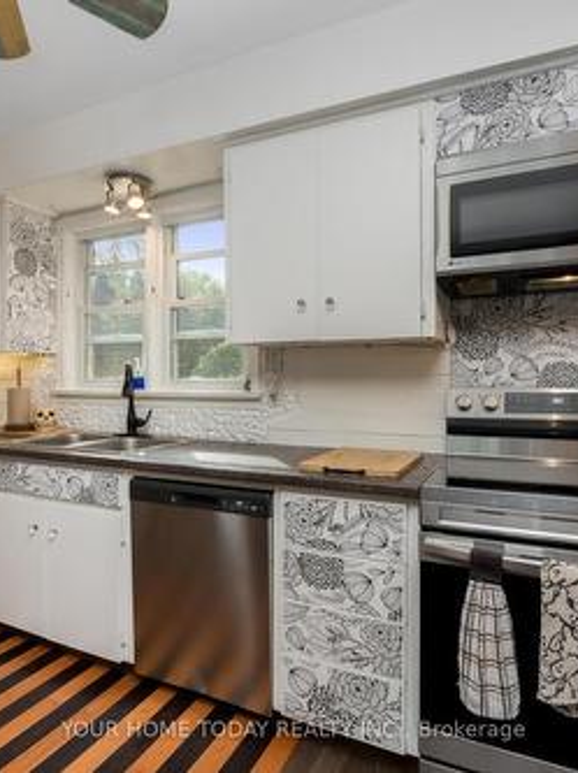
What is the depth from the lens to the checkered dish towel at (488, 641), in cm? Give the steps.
Opposite edges: (489, 582), (488, 719)
Actual size parallel to the image plane ≈ 35.8 cm
Size in pixels = sqrt((489 - 488)^2 + (719 - 582)^2) = 137 px
Focal length ≈ 480 px
Distance = focal length * actual size / size in pixels = 480 * 35.8 / 137 = 125.4 cm
